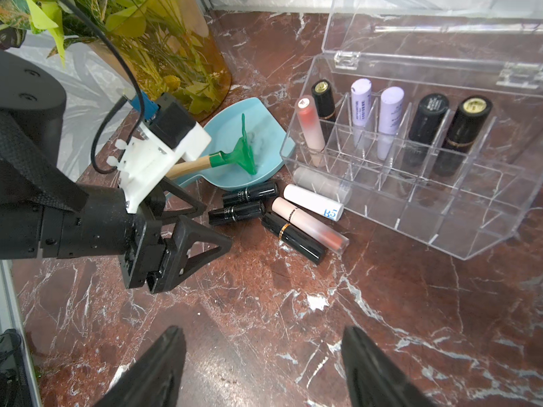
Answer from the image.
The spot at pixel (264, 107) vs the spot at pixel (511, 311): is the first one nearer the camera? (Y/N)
N.
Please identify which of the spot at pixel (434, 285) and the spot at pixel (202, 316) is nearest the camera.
spot at pixel (434, 285)
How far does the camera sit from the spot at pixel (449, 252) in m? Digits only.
0.211
